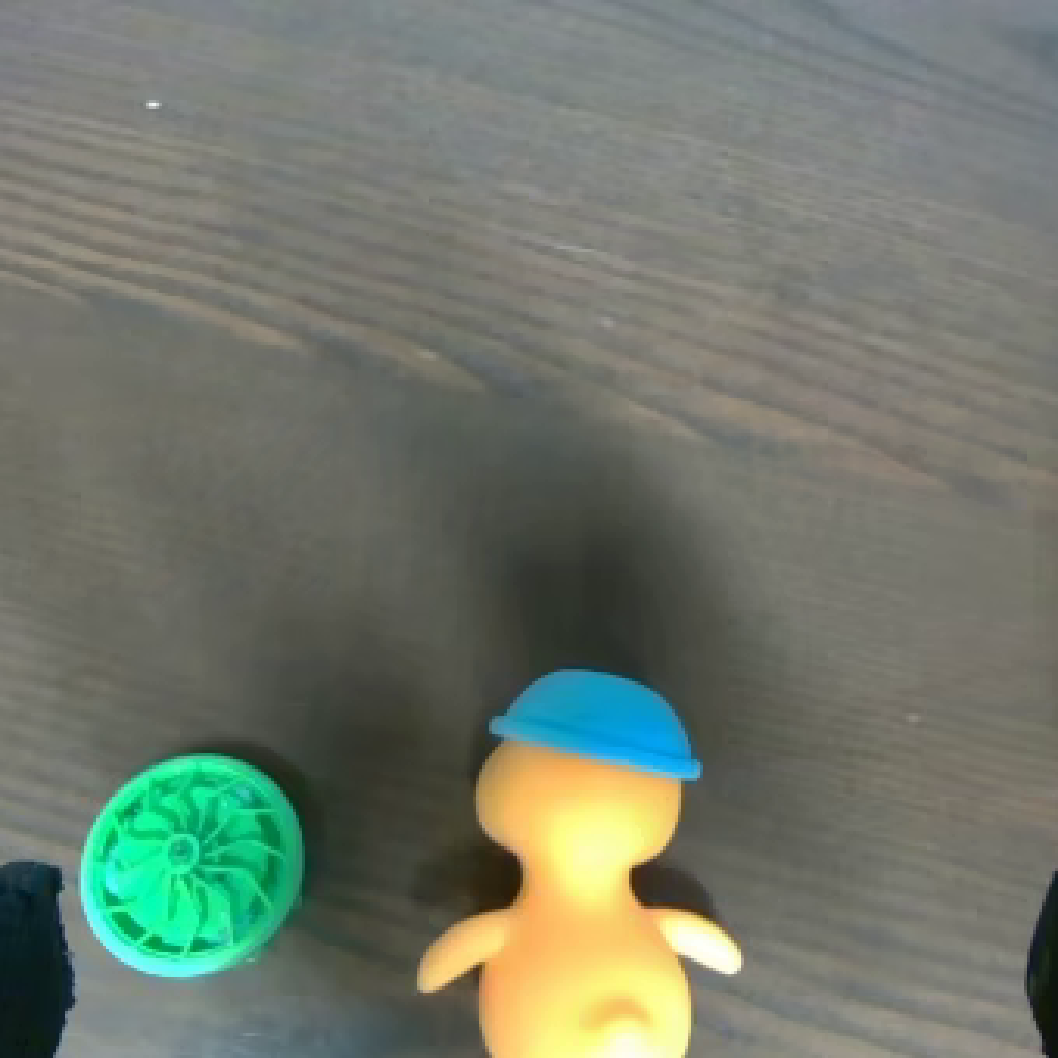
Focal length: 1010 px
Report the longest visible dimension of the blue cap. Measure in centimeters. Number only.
4.3
